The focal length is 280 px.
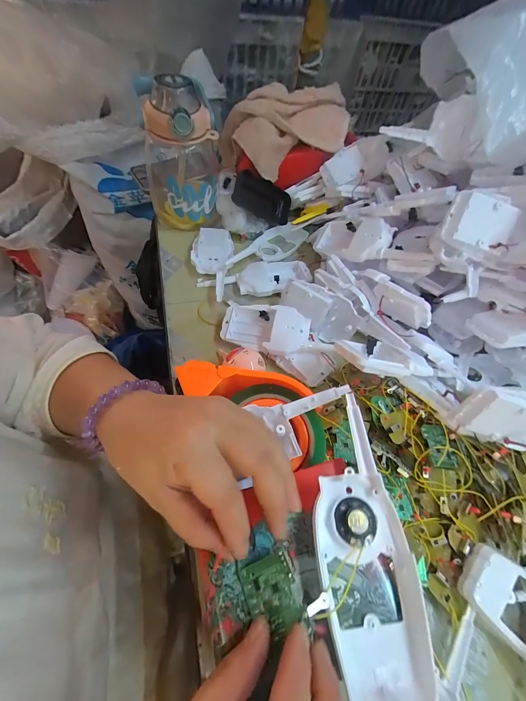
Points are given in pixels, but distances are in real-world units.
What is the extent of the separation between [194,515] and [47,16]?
89.0cm

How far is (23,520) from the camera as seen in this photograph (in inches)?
7.74

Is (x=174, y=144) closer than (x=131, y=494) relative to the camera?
No

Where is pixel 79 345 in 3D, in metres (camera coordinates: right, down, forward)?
(-0.178, -0.005, 0.274)

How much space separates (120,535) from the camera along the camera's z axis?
0.986ft

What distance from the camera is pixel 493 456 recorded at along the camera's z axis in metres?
0.29

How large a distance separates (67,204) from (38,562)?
39.07 inches

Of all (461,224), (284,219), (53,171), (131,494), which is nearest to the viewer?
(461,224)

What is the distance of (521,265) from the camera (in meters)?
0.31

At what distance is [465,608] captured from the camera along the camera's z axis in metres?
0.24

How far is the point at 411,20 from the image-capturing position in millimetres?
822

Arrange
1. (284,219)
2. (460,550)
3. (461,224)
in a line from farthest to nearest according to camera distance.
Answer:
(284,219), (461,224), (460,550)

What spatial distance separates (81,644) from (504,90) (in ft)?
2.16

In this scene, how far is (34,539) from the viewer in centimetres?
19.9

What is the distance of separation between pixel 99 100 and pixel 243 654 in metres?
0.80

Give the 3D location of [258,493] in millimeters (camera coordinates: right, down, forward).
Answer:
(-2, 79, 157)

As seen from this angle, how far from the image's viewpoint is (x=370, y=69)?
2.953 ft

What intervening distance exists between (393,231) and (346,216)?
7.9 centimetres

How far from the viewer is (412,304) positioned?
0.32 m

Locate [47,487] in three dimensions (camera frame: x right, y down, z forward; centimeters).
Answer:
(-17.3, 11.0, 22.8)

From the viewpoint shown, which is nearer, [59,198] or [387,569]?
[387,569]

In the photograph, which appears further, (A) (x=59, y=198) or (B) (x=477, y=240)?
(A) (x=59, y=198)

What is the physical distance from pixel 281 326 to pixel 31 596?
29.9 cm
